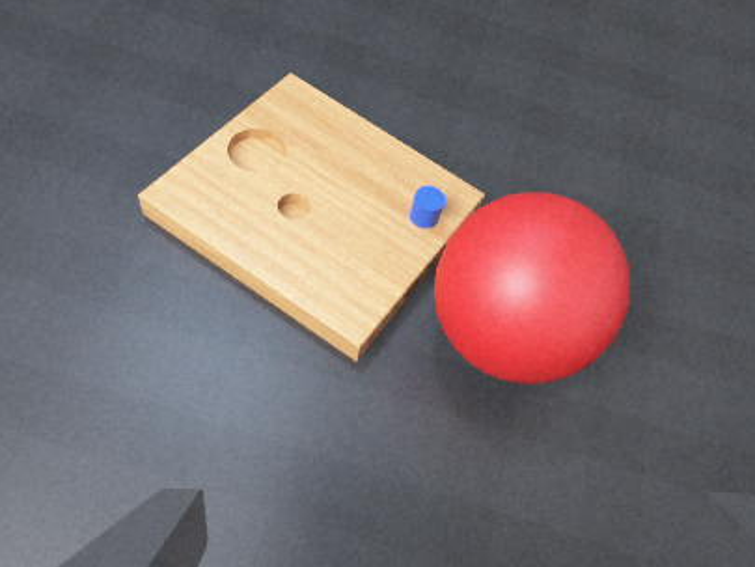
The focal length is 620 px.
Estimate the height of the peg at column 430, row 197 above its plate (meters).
0.010m.
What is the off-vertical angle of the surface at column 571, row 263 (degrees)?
71 deg.
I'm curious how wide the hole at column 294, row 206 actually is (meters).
0.011m.
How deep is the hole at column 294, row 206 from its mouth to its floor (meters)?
0.006m.
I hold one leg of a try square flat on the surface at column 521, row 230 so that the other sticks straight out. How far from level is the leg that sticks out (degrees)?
67 deg.
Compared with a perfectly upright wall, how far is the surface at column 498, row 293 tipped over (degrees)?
40 deg.
